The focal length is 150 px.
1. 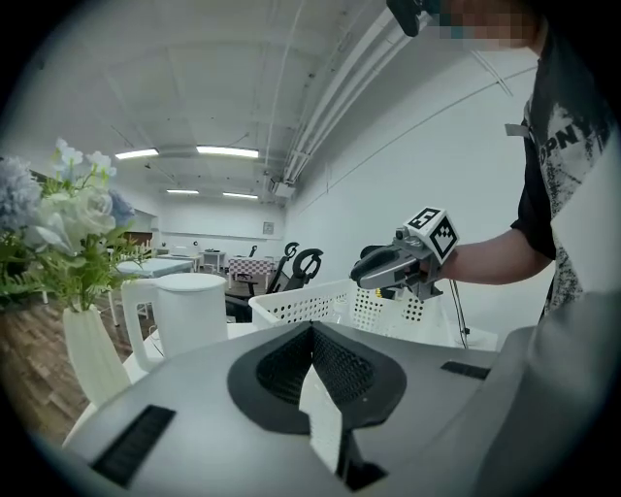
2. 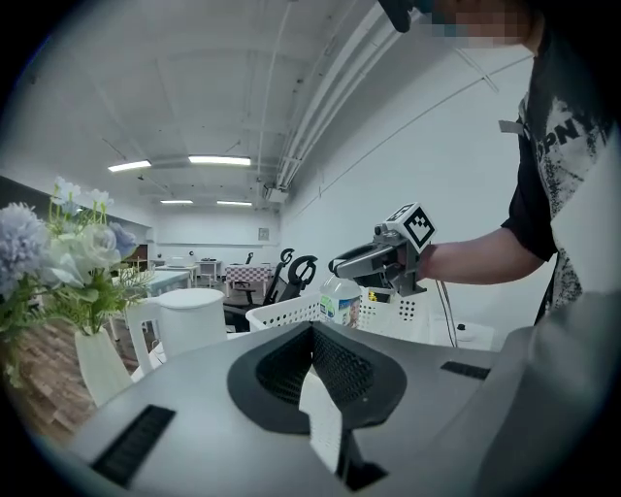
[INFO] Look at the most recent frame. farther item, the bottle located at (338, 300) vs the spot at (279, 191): The spot at (279, 191)
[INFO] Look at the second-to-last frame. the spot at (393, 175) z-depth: 1.2 m
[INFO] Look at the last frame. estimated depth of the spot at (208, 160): 2.2 m
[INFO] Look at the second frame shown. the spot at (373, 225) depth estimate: 1.4 m
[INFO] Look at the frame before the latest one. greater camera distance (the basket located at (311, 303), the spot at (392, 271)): The basket located at (311, 303)
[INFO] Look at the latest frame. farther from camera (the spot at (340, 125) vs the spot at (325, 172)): The spot at (325, 172)
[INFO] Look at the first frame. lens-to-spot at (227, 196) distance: 5.3 m
